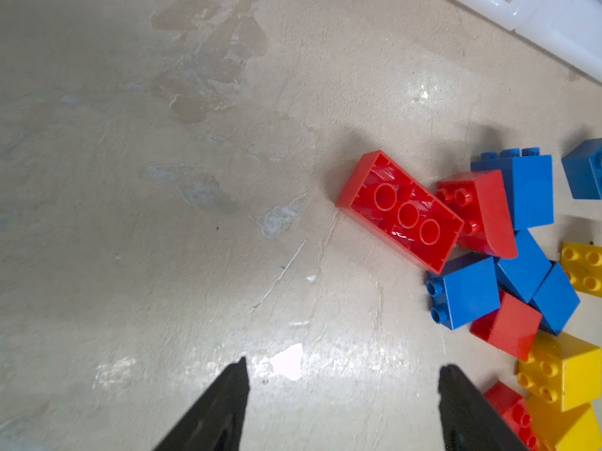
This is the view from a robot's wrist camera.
### Should the camera pan right to bring the tall blue brick located at (526, 170) to the centre of the shot? Return JSON.
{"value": "yes"}

### Would moving the tall blue brick located at (526, 170) a bit to the right, as the camera sees it, bring it sideways closer to the red lego located at (383, 199)? Return JSON.
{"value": "no"}

